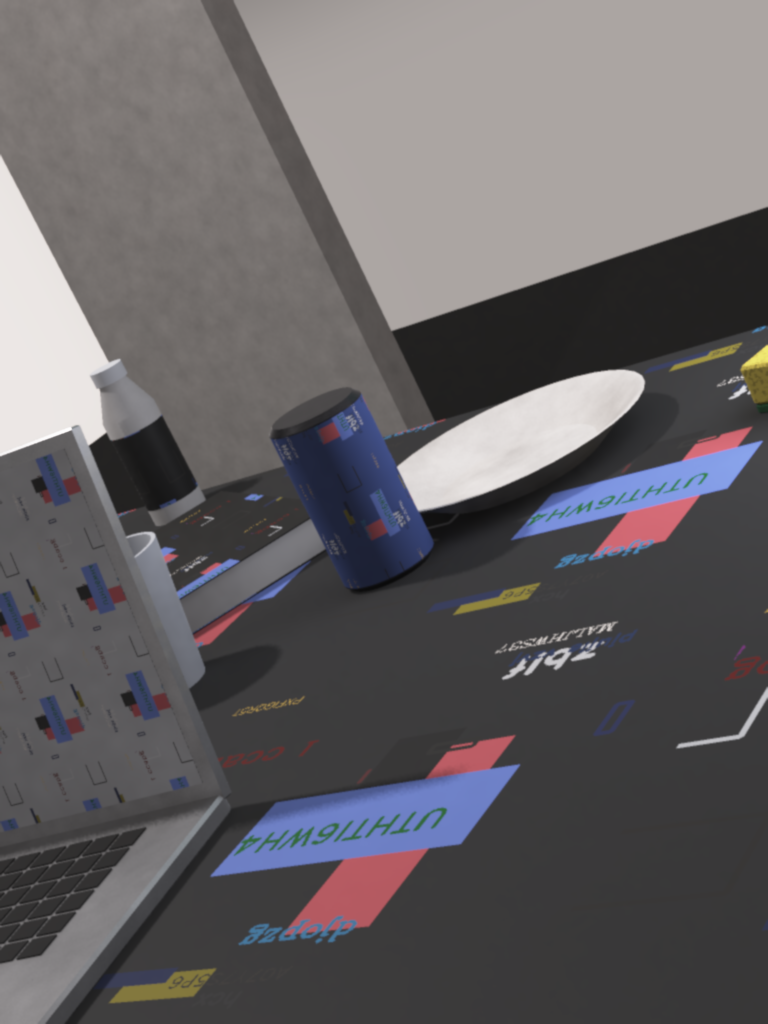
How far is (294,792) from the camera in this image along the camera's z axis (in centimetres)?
105.5

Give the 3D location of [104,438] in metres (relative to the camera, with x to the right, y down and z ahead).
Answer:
(-1.063, -0.279, 7.616)

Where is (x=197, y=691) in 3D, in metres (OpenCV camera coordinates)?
(-0.119, 0.115, 1.283)

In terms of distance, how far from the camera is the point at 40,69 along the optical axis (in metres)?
4.518

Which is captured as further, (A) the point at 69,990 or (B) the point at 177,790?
(B) the point at 177,790

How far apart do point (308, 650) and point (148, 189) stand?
3408mm

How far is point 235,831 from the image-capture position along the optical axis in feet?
3.421

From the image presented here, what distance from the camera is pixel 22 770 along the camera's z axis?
1.120 m

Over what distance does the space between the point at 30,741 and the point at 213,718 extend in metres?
0.143

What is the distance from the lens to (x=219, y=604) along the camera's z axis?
4.636 feet

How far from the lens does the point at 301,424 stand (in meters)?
1.276

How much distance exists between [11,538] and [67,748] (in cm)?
12.1

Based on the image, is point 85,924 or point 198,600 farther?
point 198,600

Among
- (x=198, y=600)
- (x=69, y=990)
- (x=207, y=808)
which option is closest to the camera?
(x=69, y=990)

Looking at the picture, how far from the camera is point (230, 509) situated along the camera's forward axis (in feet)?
5.147

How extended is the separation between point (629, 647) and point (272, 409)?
3.662m

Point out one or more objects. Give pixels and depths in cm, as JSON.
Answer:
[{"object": "plate", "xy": [519, 443], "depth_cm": 146.0}]

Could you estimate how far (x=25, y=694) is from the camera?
1.103m
